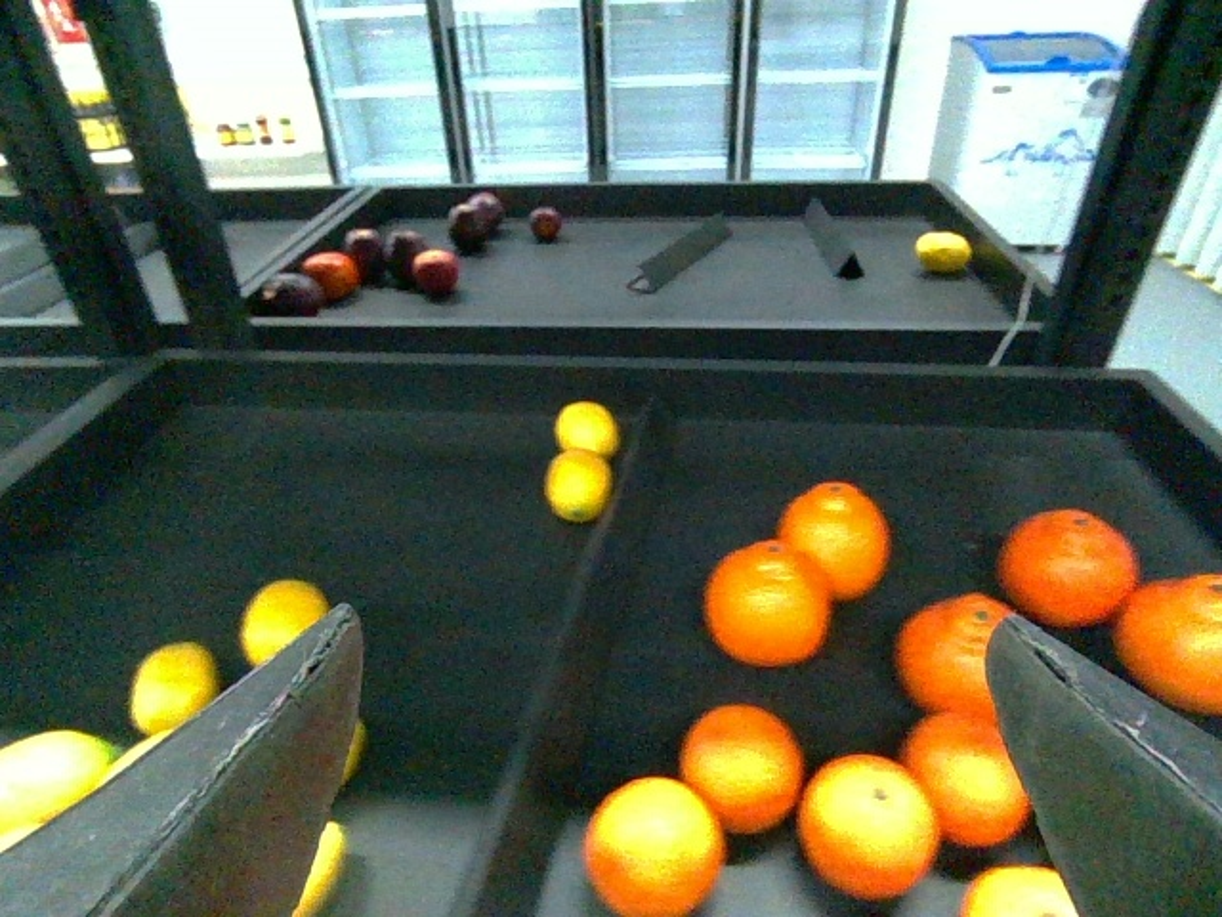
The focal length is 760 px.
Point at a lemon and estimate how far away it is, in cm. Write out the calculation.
Location: (579, 472)
Opposite edges: (571, 519), (585, 452)
Size in the image = √((585 - 571)² + (519 - 452)²) = 68 px
Real size ≈ 7.0 cm
Depth = focal length · real size / size in the image = 760 · 7.0 / 68 = 78.2 cm
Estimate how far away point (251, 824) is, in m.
0.074
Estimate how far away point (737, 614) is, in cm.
57.6
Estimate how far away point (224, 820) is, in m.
0.069
